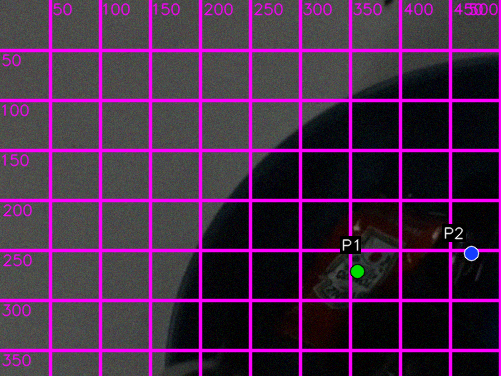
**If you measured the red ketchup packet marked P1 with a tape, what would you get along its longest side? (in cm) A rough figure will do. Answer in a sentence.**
I'd guess 6 centimeters.

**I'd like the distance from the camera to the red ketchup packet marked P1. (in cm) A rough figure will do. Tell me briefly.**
Roughly 21 centimeters from the viewpoint.

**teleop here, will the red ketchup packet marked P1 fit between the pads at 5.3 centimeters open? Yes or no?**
Yes

